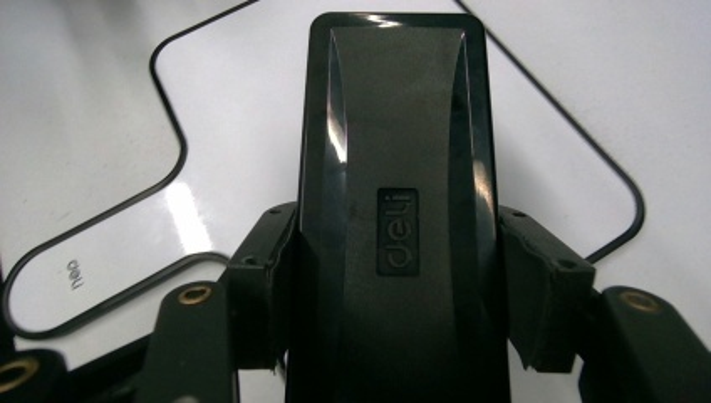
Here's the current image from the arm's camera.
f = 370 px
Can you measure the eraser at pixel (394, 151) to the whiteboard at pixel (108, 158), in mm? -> approximately 164 millimetres
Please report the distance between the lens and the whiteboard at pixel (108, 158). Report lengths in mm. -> approximately 178 millimetres
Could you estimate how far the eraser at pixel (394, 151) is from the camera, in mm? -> approximately 80 millimetres
